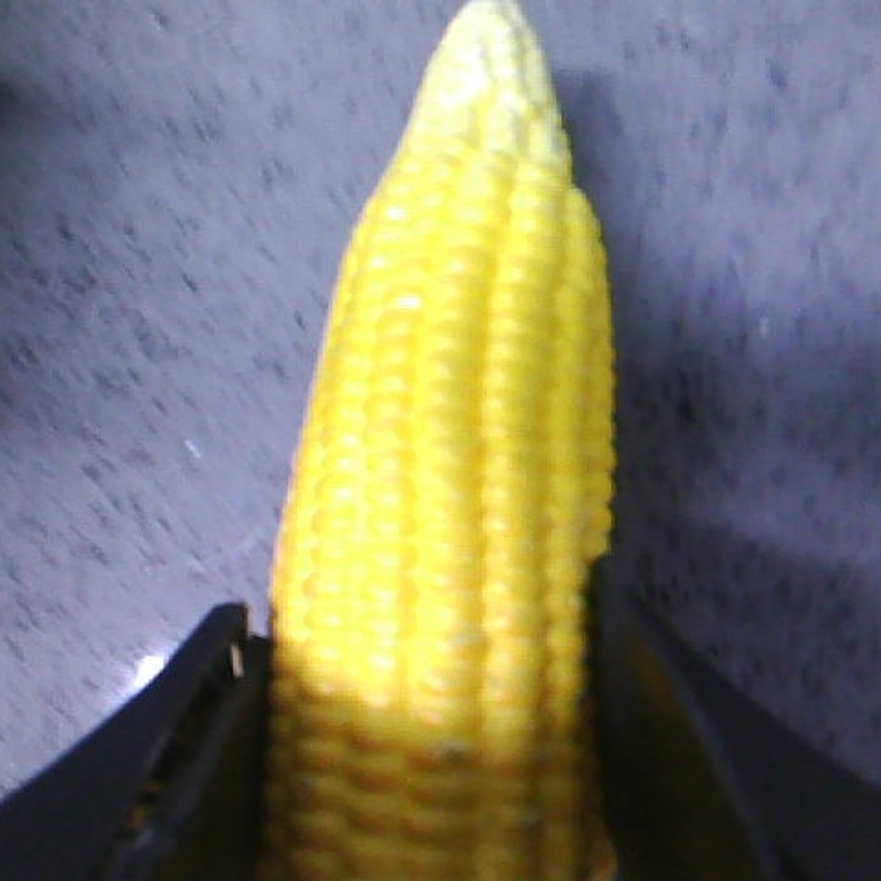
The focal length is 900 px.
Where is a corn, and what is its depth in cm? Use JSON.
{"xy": [443, 531], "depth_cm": 9.9}
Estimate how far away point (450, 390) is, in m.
0.106
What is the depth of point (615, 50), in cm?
18.1
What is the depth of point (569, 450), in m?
0.110
